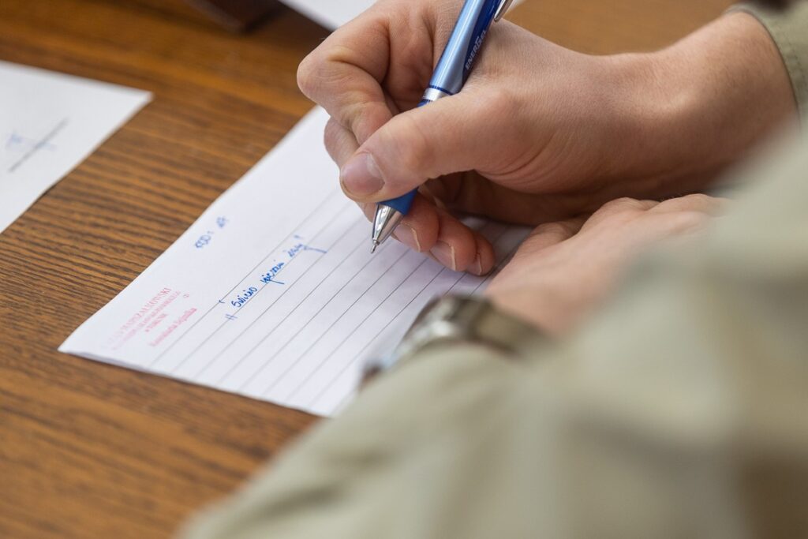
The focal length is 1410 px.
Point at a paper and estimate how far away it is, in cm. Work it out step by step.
Position in the image: (276, 287)
Edges: (60, 348), (525, 232)
Span in pixels = √((525 − 60)² + (348 − 232)²) = 479 px
Real span ≈ 18.9 cm
Depth = focal length × real span ÷ span in pixels = 1410 × 18.9 ÷ 479 = 55.6 cm
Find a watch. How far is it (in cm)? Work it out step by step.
Position in the image: (460, 330)
Edges: (366, 364), (537, 330)
Span in pixels = √((537 − 366)² + (364 − 330)²) = 174 px
Real span ≈ 5.4 cm
Depth = focal length × real span ÷ span in pixels = 1410 × 5.4 ÷ 174 = 43.8 cm
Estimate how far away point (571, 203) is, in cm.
60.1
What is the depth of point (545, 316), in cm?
44.8
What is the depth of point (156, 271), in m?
0.573
